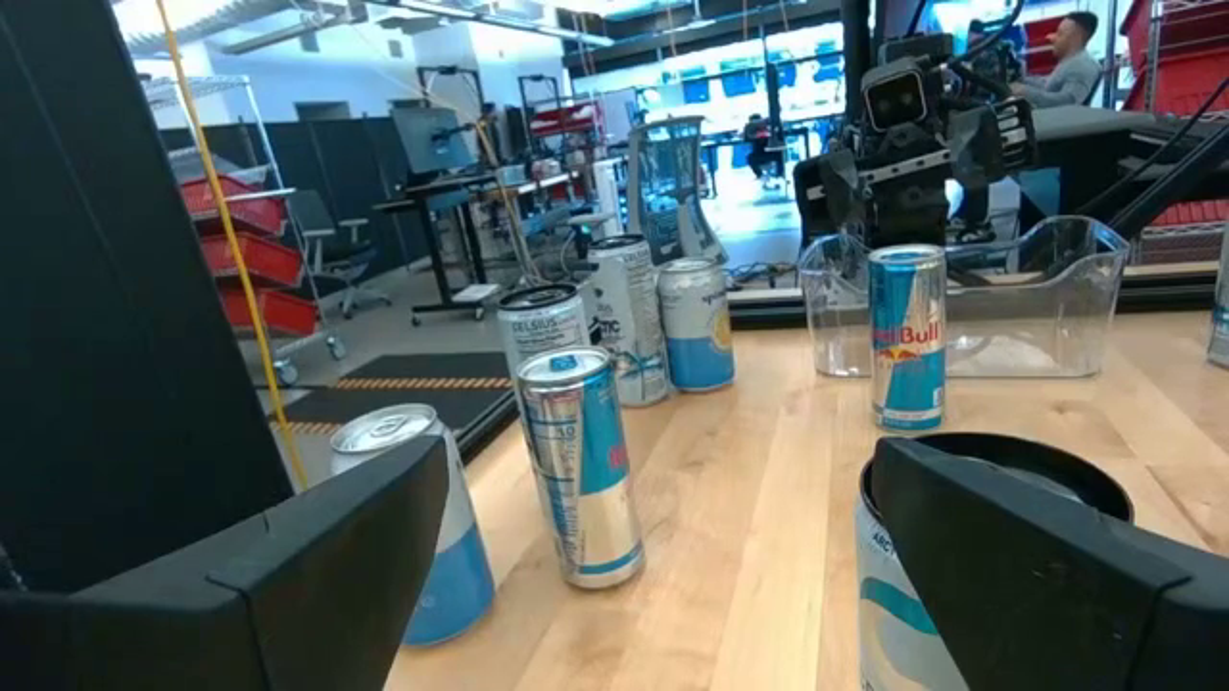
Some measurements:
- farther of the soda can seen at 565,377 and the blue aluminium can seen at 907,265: blue aluminium can
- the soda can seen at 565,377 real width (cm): 5.1
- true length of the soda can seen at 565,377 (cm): 13.9
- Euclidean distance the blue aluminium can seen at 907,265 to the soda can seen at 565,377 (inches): 10.8
